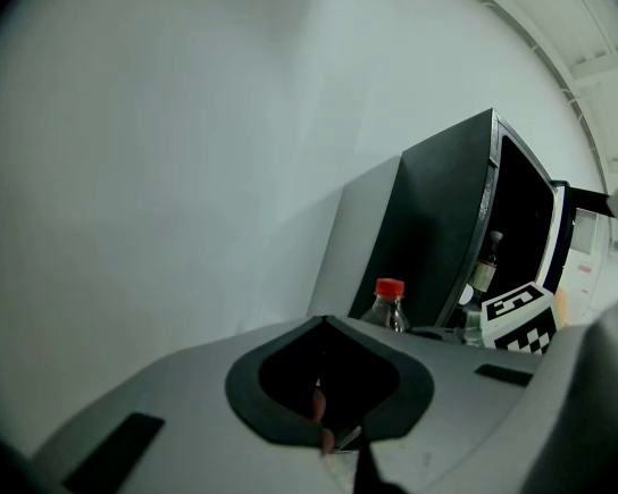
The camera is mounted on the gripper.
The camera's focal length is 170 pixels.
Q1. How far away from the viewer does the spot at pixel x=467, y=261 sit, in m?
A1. around 0.213 m

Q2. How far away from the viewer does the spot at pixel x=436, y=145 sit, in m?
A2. around 0.312 m

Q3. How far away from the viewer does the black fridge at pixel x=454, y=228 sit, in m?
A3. around 0.244 m

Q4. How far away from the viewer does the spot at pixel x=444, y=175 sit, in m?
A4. around 0.283 m

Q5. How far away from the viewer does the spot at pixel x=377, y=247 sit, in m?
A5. around 0.545 m

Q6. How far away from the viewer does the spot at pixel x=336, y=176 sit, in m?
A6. around 0.453 m

